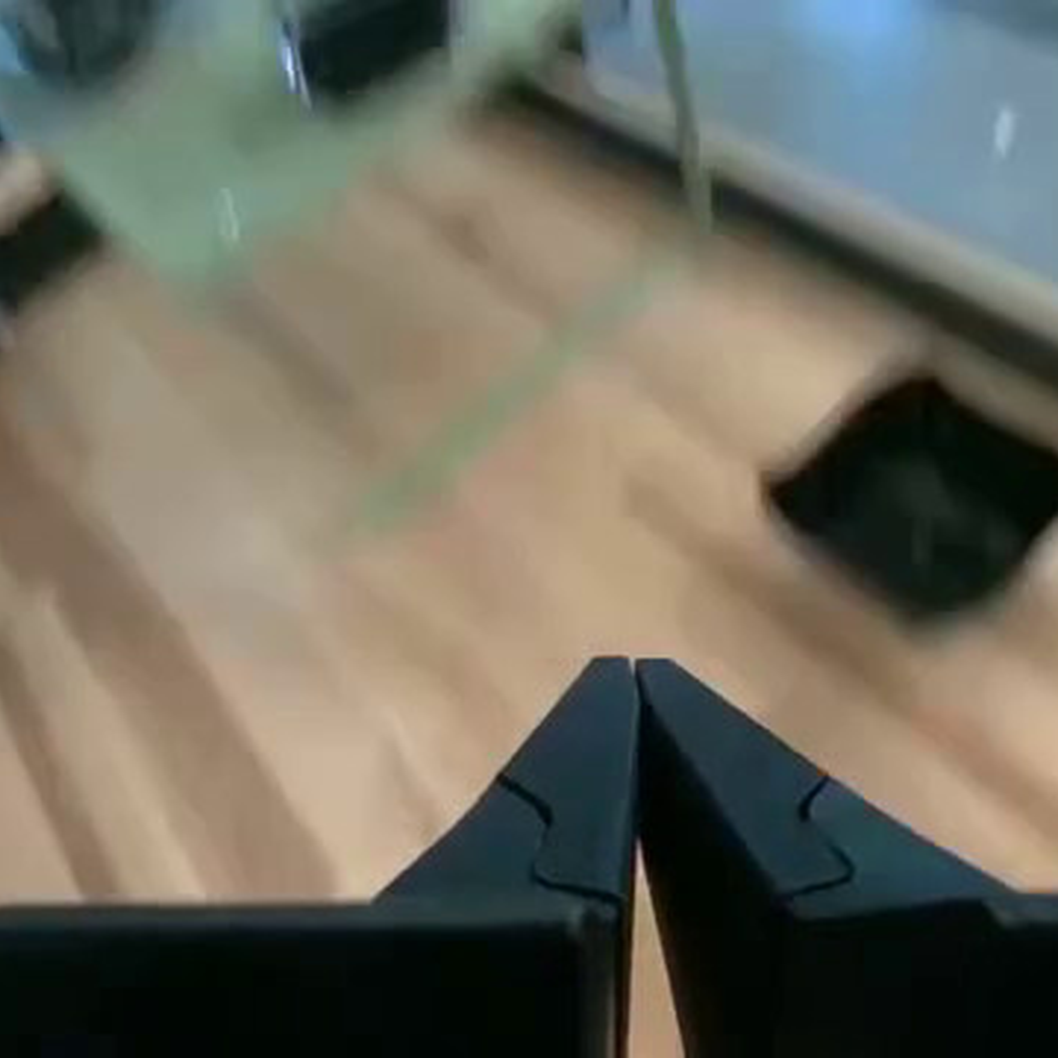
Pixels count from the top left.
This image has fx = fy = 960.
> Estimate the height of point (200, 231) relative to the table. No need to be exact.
Roughly 15 cm
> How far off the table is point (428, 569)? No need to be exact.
Roughly 0 cm
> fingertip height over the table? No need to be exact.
Roughly 23 cm
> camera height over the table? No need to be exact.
Roughly 33 cm
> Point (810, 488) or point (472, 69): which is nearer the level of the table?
Point (810, 488)
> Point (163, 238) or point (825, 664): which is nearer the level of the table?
Point (825, 664)
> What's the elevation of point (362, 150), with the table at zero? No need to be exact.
Roughly 15 cm
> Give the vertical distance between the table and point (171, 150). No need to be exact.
Roughly 15 cm
